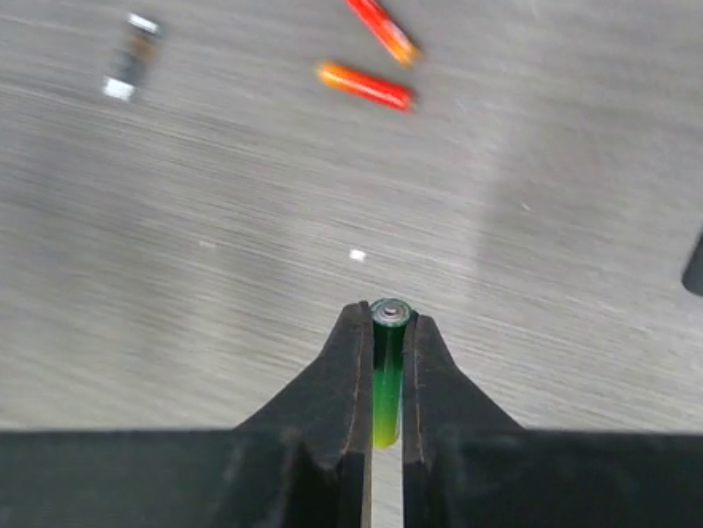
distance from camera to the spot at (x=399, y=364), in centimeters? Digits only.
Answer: 13.5
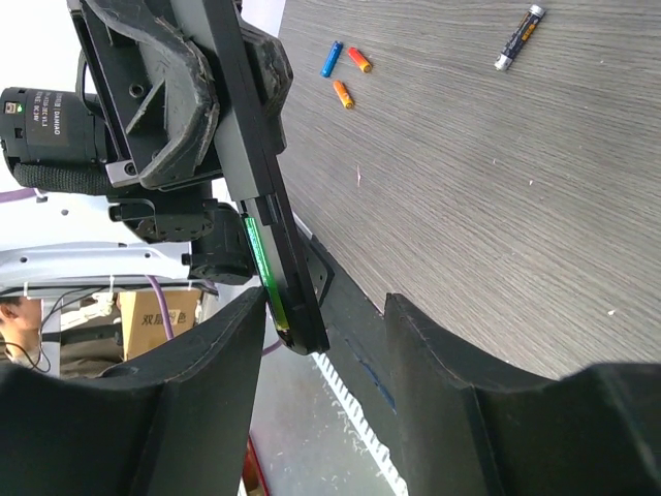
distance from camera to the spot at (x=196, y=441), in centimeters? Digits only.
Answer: 7.2
